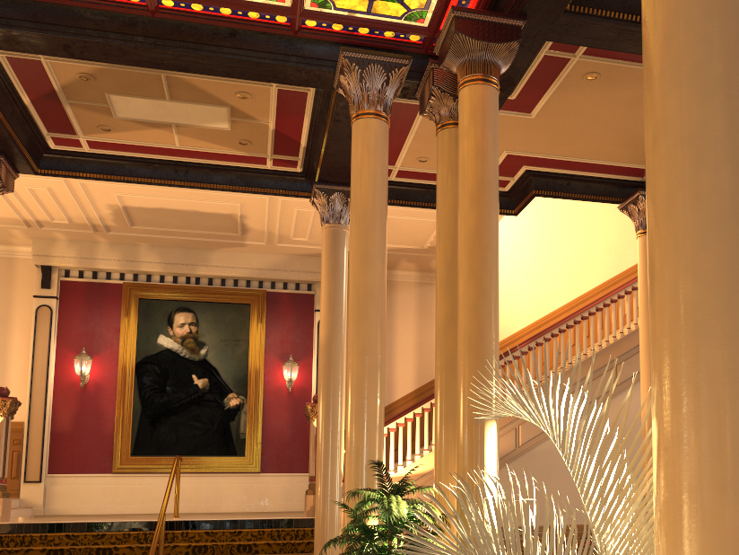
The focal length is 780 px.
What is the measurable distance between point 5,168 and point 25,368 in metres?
5.45

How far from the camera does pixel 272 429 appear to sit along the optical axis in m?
14.7

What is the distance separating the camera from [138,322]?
1483 cm

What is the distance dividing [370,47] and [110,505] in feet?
31.7

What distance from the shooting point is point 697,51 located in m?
1.61

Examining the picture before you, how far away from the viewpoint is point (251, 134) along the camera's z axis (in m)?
10.1

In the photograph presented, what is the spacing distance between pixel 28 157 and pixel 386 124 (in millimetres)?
5035

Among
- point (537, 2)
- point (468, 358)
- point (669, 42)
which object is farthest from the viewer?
point (537, 2)

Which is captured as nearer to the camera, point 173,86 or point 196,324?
point 173,86

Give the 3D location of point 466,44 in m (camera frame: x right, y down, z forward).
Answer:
(0.82, -1.95, 6.95)

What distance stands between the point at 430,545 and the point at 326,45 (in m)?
6.80

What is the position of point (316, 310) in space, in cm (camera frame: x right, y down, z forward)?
(-100, 65, 1527)

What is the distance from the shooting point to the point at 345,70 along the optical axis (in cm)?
766

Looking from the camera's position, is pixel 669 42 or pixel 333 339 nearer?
pixel 669 42

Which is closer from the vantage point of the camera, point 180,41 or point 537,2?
point 537,2

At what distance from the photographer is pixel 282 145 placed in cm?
1034

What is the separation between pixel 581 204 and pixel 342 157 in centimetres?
876

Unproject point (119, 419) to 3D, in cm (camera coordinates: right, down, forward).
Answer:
(-440, 256, 1429)

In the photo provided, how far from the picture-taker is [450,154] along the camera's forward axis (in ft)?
25.1

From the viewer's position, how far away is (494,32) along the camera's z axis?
694cm

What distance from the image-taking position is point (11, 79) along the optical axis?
908 cm

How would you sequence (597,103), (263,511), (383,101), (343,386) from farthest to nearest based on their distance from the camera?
(263,511), (343,386), (597,103), (383,101)

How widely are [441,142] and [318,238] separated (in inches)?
262
